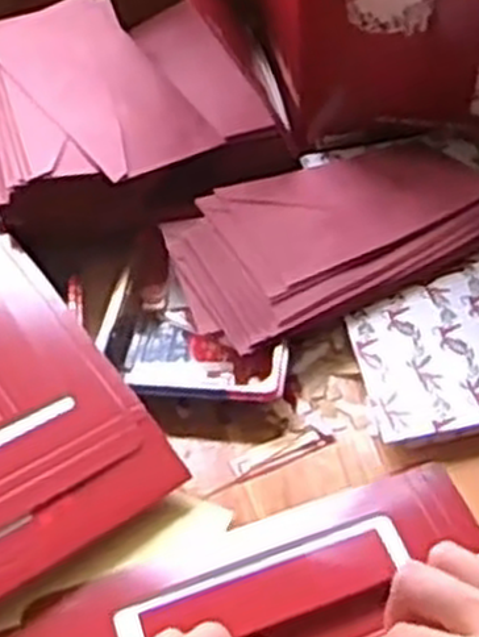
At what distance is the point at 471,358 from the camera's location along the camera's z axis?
22.82 inches

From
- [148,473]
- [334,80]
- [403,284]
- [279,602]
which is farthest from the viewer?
[334,80]

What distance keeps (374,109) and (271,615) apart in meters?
0.381

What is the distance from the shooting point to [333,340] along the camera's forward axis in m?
0.603

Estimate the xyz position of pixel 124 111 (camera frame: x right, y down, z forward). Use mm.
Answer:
(-78, -139, 660)

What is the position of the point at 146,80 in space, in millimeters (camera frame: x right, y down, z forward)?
(-65, -166, 684)

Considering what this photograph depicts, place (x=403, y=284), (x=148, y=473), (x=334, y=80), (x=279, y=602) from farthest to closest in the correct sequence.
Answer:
(x=334, y=80) > (x=403, y=284) > (x=148, y=473) > (x=279, y=602)

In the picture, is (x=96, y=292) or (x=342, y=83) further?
(x=342, y=83)

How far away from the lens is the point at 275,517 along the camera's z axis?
21.05 inches

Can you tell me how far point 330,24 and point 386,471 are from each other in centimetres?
30.5

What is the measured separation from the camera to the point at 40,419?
21.72 inches

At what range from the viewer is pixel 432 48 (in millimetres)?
665

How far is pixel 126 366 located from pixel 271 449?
0.355ft

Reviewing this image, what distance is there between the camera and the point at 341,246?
0.616 metres

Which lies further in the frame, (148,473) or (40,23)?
(40,23)

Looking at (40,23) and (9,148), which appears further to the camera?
(40,23)

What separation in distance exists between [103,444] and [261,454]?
0.285ft

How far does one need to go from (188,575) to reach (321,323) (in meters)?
0.172

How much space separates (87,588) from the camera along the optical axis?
1.688 feet

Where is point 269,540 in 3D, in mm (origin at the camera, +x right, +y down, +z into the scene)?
(16, 112, 523)

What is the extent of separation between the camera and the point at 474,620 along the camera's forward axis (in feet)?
1.371

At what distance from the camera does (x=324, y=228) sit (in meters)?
0.624

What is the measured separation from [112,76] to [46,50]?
2.03 inches
